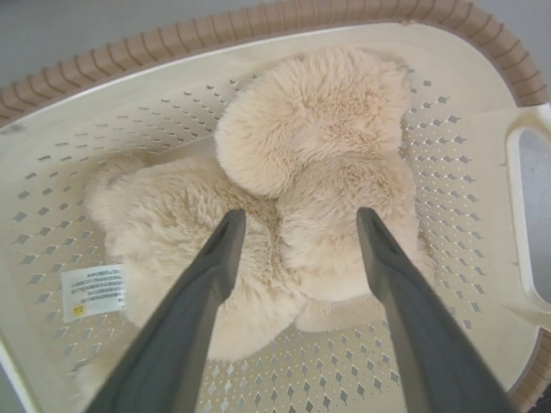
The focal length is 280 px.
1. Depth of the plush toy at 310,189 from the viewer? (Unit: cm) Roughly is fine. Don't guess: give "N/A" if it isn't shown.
16cm
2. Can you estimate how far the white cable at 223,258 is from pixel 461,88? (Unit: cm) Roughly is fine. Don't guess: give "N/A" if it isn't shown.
N/A
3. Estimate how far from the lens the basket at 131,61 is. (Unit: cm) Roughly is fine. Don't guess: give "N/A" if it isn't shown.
13cm
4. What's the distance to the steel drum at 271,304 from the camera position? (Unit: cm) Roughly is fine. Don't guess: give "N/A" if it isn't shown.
N/A
